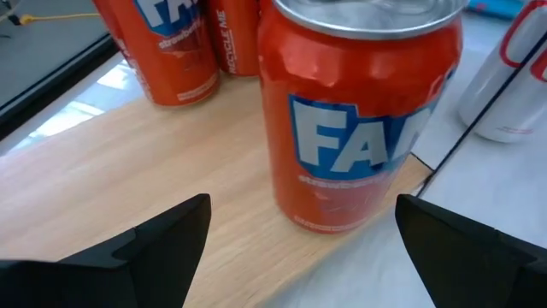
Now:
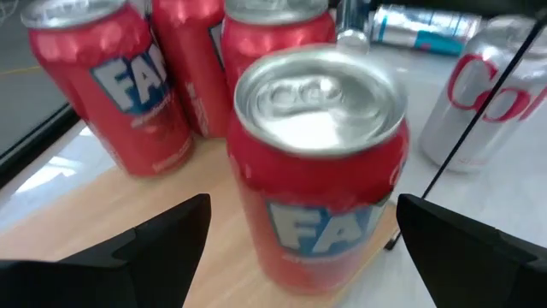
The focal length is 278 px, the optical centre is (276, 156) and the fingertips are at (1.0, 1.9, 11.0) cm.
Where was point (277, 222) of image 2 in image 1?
[298, 125]
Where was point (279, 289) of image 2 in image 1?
[289, 222]
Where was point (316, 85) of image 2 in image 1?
out of view
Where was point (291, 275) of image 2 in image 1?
[304, 205]
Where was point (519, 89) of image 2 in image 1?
out of view
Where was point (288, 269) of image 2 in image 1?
[302, 197]
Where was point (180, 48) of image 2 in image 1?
out of view
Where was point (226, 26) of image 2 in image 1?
out of view
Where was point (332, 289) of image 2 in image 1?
[342, 227]
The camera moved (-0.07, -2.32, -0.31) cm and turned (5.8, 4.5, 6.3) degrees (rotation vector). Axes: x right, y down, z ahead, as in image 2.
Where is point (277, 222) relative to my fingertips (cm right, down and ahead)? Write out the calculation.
Same point in image 1: (298, 125)
Lens distortion: small
With the camera's turn undone = (298, 125) rotated by (-5.8, -4.5, -6.3) degrees = (274, 152)
Disparity in y = 152 − 222 = -70 px
Pixels from centre = 152 − 156 = -4 px
Depth = (focal length × move down − pixels from centre × move ahead) ÷ disparity = (278 × (-2.32) − (-4) × (-0.31)) ÷ (-70) = (-644.96 − 1.24) ÷ (-70) = -646.2 ÷ (-70) = 9.2 cm
Right of the camera = (x − centre x) × depth ÷ focal length = (277 − 276) × 9.2 ÷ 278 = 0.0 cm
Down from the camera = (y − centre y) × depth ÷ focal length = (222 − 156) × 9.2 ÷ 278 = 2.2 cm
Offset = (right, down, depth) − fingertips = (0.0, 2.2, 9.2) − (1.0, 1.9, 11.0) = (-1.0, 0.3, -1.8) cm
Is that point where the fingertips would close? yes
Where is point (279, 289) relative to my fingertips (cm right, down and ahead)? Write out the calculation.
Same point in image 1: (289, 222)
Lens distortion: small
With the camera's turn undone = (289, 222) rotated by (-5.8, -4.5, -6.3) degrees = (276, 252)
Disparity in y = 252 − 289 = -37 px
Pixels from centre = 252 − 156 = 96 px
Depth = (focal length × move down − pixels from centre × move ahead) ÷ disparity = (278 × (-2.32) − 96 × (-0.31)) ÷ (-37) = (-644.96 − (-29.76)) ÷ (-37) = -615.2 ÷ (-37) = 16.6 cm
Right of the camera = (x − centre x) × depth ÷ focal length = (279 − 276) × 16.6 ÷ 278 = 0.2 cm
Down from the camera = (y − centre y) × depth ÷ focal length = (289 − 156) × 16.6 ÷ 278 = 7.9 cm
Offset = (right, down, depth) − fingertips = (0.2, 7.9, 16.6) − (1.0, 1.9, 11.0) = (-0.8, 6.0, 5.6) cm
Is that point where the fingertips would close? no
